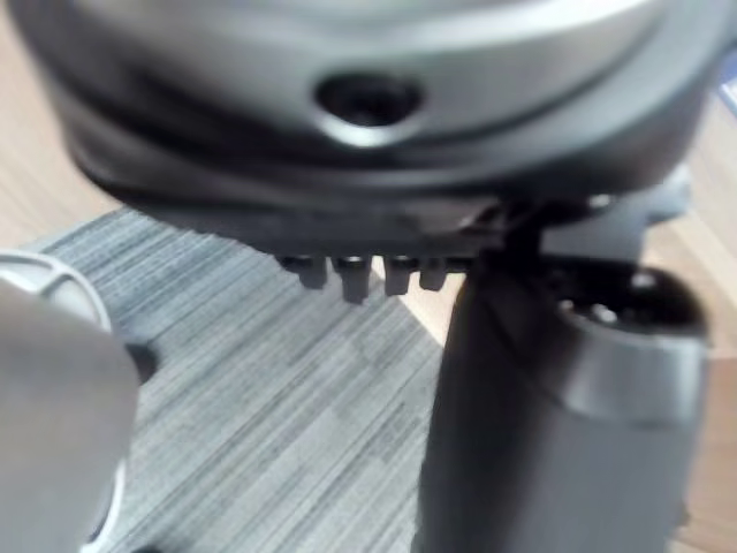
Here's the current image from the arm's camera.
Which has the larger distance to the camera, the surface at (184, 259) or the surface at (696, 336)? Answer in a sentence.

Given the surface at (184, 259) and the surface at (696, 336), the farther one from the lens is the surface at (184, 259).

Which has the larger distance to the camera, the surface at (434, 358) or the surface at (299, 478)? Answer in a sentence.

Given the surface at (434, 358) and the surface at (299, 478), the farther one from the lens is the surface at (434, 358).

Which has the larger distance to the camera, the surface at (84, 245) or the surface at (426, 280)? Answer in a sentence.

Given the surface at (84, 245) and the surface at (426, 280), the farther one from the lens is the surface at (84, 245).

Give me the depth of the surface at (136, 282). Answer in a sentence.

The camera is separated from the surface at (136, 282) by 50.7 centimeters.

